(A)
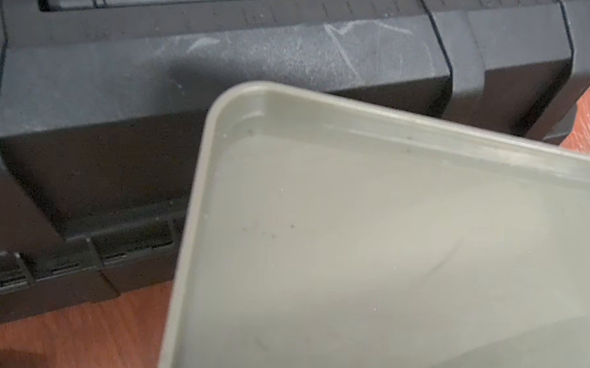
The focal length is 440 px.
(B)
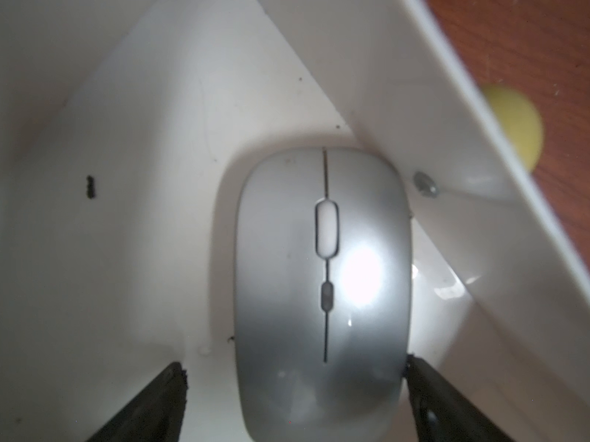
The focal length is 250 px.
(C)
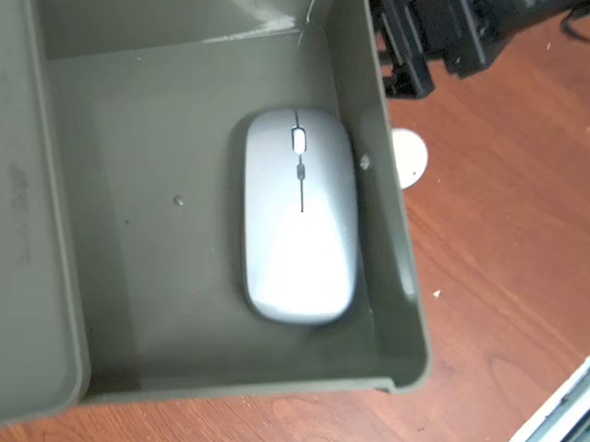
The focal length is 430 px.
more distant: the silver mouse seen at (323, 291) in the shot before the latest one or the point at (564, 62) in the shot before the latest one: point at (564, 62) in the shot before the latest one
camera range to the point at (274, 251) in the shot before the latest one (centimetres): 8.8
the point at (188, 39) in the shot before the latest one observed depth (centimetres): 9.1
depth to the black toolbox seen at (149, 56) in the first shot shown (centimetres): 16.0
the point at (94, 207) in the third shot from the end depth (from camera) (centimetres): 19.2
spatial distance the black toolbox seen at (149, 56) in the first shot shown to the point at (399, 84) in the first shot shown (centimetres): 9.2
